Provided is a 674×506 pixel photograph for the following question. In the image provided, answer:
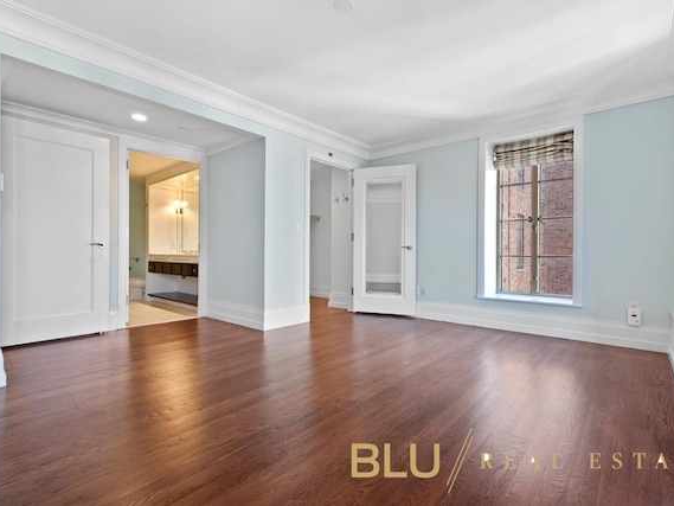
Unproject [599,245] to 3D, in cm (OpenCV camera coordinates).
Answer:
(265, -7, 356)

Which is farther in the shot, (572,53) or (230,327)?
(230,327)

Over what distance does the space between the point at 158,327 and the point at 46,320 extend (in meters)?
1.05

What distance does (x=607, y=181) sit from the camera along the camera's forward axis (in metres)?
3.52

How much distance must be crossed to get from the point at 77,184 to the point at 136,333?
1698 millimetres

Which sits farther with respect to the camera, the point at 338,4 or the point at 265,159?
the point at 265,159

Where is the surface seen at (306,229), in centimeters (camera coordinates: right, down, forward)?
(-39, -31, 466)

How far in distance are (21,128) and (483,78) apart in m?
4.29

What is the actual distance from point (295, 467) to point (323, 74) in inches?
119

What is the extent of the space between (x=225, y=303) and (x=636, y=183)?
4751 mm

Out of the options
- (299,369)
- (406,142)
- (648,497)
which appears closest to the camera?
(648,497)

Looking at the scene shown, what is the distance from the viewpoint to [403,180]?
503 cm

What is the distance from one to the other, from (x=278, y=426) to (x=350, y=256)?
397 centimetres

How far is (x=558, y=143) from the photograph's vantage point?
394 centimetres

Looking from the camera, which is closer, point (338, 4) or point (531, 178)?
point (338, 4)

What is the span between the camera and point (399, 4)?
7.48 feet

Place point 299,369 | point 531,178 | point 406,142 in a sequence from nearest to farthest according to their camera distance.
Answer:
point 299,369 → point 531,178 → point 406,142

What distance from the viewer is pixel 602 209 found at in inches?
140

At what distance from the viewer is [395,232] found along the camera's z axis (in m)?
5.18

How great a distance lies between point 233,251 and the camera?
4695 millimetres

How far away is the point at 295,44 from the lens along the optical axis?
2748 mm

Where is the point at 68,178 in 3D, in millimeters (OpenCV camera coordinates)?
(-2753, -765, 3750)

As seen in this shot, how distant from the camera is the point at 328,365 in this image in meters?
2.85
